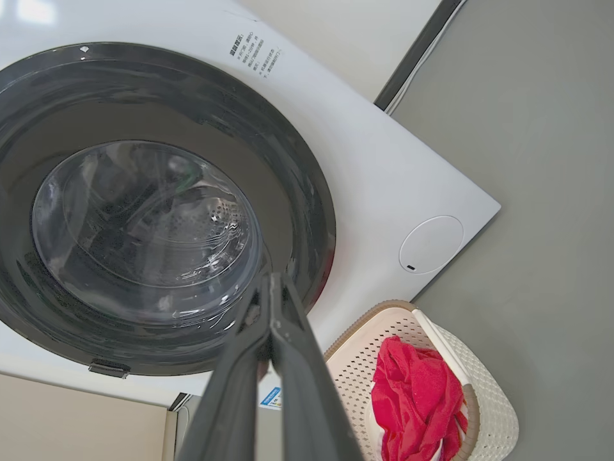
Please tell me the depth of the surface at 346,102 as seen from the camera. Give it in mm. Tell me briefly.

In camera coordinates, the surface at 346,102 has a depth of 364 millimetres.

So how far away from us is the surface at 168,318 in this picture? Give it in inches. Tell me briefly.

The camera sees the surface at 168,318 at a depth of 19.4 inches.

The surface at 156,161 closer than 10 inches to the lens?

nope

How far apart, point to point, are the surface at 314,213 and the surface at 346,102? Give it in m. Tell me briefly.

A string stretched from the surface at 314,213 to the surface at 346,102 would measure 0.131 metres.

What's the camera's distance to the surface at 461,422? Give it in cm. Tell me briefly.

Relative to the camera, the surface at 461,422 sits at a depth of 38.7 centimetres.

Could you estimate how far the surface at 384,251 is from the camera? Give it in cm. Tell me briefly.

From the viewpoint of this photo, the surface at 384,251 is 49.9 centimetres away.

